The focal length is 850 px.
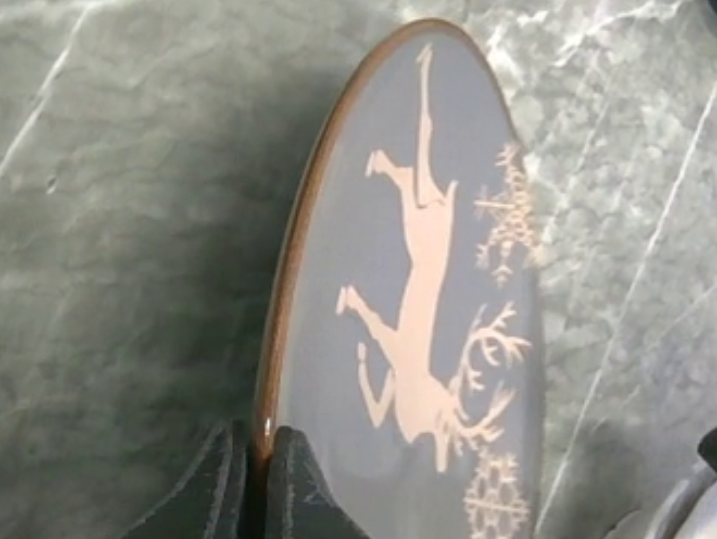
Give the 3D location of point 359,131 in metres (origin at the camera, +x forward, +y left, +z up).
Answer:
(0.209, 0.000, 0.033)

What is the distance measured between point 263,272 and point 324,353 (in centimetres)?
4.0

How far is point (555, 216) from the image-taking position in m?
0.333

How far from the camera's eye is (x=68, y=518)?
19.0 cm

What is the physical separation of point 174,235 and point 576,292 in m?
0.196

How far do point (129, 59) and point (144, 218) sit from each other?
3.6cm

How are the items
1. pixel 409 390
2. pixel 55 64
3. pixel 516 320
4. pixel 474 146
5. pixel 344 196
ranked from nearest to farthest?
pixel 55 64
pixel 344 196
pixel 409 390
pixel 474 146
pixel 516 320

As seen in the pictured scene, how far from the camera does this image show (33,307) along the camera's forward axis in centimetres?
18.1

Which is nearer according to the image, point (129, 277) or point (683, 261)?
point (129, 277)

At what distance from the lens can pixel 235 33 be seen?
21.7cm

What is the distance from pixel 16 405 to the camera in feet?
0.588

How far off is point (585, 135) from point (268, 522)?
27.9 centimetres

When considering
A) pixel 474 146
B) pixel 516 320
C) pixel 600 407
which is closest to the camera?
pixel 474 146

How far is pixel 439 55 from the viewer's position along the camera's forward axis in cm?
23.7

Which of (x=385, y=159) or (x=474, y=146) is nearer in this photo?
(x=385, y=159)

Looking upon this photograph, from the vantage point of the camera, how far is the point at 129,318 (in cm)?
19.9

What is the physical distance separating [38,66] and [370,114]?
0.078 metres

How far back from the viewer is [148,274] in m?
0.202

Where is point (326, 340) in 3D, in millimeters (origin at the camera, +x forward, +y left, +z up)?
(199, 8, -17)

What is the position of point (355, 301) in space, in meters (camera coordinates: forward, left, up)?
(0.212, 0.001, -0.008)

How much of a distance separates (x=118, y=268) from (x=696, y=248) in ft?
1.063

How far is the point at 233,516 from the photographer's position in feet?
0.323
